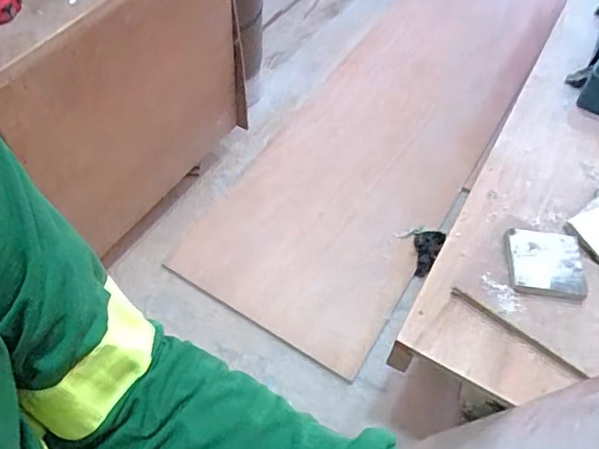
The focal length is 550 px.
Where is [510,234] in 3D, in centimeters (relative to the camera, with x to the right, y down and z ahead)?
(36.1, 1.7, 96.7)

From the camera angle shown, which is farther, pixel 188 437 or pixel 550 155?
pixel 550 155

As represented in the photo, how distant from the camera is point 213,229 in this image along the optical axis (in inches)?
65.16

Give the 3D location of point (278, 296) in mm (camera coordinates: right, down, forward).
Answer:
(-61, 197, 1507)

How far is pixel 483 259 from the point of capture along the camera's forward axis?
960mm

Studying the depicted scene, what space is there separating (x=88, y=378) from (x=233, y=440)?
9.9cm

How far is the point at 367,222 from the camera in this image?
1681mm

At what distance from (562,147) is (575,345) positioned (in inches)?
18.89

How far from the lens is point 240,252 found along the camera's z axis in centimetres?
160.2

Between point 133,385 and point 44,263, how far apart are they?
110 millimetres

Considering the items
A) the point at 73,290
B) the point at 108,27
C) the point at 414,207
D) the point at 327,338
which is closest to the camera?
the point at 73,290

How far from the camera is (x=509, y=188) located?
108.6cm

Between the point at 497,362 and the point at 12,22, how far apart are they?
1.027m

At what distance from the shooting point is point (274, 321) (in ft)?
4.743

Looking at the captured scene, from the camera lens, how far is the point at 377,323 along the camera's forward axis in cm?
146.9

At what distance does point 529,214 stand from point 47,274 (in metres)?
0.934

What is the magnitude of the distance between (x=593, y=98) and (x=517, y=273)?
0.550 m

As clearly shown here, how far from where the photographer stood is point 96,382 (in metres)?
0.333

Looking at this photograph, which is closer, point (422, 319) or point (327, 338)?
point (422, 319)

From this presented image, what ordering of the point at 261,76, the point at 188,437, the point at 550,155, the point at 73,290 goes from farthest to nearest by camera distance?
1. the point at 261,76
2. the point at 550,155
3. the point at 188,437
4. the point at 73,290

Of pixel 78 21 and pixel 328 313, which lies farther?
pixel 328 313

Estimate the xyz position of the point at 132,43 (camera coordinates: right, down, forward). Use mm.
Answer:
(-324, -350, 1030)

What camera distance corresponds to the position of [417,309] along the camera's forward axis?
2.989 feet
